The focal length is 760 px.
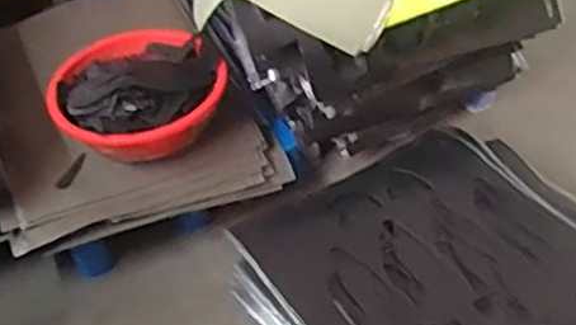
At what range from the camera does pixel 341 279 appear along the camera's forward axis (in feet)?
4.693

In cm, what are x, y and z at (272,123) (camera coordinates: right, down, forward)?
(-3.8, -9.2, 185.1)

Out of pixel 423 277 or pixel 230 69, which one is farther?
pixel 230 69

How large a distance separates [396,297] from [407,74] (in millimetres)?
585

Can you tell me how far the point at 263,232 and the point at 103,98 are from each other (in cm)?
50.6

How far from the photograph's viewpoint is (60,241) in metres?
1.711

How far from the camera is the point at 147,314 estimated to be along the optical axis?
65.88 inches

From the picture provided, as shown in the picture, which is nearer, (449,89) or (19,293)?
(19,293)

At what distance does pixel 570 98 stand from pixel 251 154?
1.045 meters

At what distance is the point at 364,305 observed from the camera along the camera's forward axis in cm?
139.6

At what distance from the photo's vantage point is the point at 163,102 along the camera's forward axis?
1.778 metres

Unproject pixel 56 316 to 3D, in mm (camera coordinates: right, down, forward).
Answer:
(-517, 345, 1676)

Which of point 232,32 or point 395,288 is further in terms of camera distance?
point 232,32

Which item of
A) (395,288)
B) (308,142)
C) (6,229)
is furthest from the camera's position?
(308,142)

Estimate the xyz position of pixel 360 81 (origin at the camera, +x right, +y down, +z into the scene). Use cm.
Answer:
(16.1, -17.6, 169.2)

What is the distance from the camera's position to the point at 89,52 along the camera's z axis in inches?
75.31

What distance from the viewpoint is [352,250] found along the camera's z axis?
1.493m

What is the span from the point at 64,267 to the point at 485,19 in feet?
3.612

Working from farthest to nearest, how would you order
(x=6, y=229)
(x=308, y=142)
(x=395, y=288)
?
(x=308, y=142) → (x=6, y=229) → (x=395, y=288)

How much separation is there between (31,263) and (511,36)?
4.051ft

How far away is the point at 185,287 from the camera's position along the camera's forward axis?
169.2 centimetres

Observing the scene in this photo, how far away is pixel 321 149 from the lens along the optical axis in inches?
76.43

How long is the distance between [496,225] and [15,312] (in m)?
1.066
